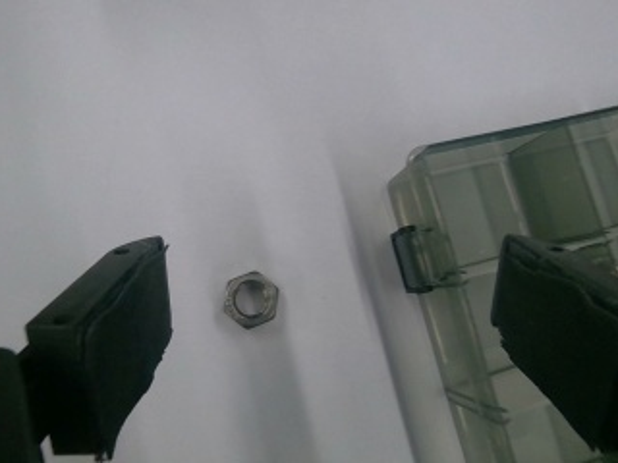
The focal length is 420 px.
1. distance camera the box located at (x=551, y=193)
Approximately 18.4 cm.
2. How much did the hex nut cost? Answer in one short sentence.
The photo can't tell us what the nut cost.
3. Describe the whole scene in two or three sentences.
A metal hex nut lies on a plain white surface between the two dark jaws of a gripper. On the right is part of a see-through, greyish plastic box with dividers inside and a dark clip on its side.
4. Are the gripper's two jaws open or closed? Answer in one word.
Open
